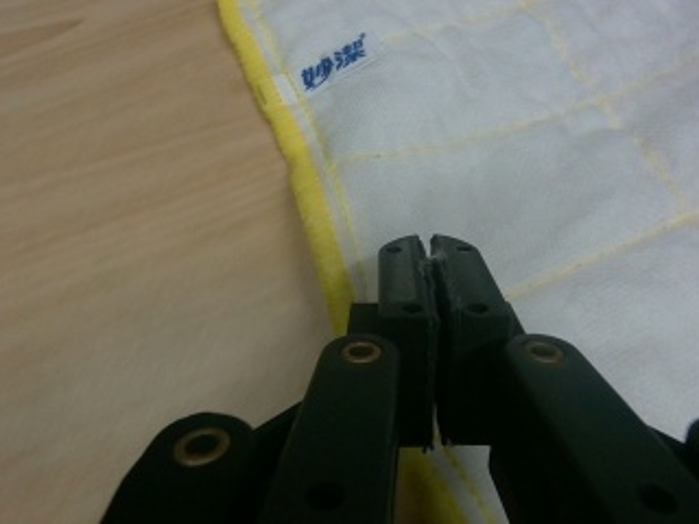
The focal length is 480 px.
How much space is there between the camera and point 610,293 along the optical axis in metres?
0.113

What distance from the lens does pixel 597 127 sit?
136mm

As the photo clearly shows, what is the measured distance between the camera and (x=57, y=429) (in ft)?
0.346

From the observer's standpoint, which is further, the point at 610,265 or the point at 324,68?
the point at 324,68

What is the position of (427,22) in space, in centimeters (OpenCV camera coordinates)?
(2.6, -8.1, 15.8)

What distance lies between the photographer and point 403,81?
144mm

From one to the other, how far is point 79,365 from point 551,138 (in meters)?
0.136

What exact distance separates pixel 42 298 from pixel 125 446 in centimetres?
4.4

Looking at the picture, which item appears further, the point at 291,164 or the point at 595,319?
the point at 291,164

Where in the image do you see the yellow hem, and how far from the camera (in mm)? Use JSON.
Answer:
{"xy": [300, 186], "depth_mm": 130}

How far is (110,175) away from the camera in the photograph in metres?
0.136

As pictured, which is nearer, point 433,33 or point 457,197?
point 457,197

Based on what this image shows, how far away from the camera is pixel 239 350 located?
11.1 centimetres

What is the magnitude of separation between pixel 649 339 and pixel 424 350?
67mm

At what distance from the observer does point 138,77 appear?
153 mm

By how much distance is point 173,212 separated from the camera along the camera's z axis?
0.129 m

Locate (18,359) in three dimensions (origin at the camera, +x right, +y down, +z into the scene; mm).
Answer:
(-76, 22, 113)
